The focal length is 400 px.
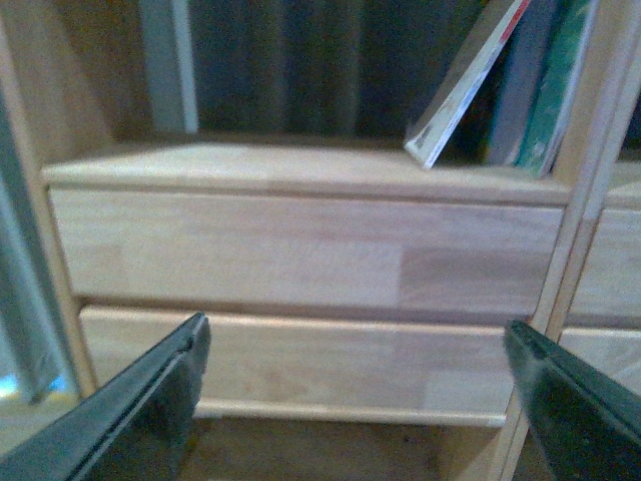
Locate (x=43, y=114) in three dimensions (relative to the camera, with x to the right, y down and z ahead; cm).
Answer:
(-29.8, -14.2, 42.6)

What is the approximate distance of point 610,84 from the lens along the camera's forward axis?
1.179 feet

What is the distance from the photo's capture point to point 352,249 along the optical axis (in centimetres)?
43.6

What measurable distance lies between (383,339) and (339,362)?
0.210 ft

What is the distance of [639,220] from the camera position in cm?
41.2

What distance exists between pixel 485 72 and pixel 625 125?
0.472 ft

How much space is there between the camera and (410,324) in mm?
484

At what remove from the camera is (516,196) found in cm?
40.8

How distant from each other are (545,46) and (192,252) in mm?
447

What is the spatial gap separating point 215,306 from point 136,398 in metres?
0.42

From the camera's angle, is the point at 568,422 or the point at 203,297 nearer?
the point at 568,422

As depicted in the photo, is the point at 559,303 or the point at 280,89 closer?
the point at 559,303

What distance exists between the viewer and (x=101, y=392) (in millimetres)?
71

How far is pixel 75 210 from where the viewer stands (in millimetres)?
434

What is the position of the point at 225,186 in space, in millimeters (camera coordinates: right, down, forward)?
(-97, -61, 412)

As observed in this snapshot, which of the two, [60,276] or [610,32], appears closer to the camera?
[610,32]

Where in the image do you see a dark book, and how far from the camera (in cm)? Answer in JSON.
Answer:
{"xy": [521, 80], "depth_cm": 44.8}

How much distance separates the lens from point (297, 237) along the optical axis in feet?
1.42
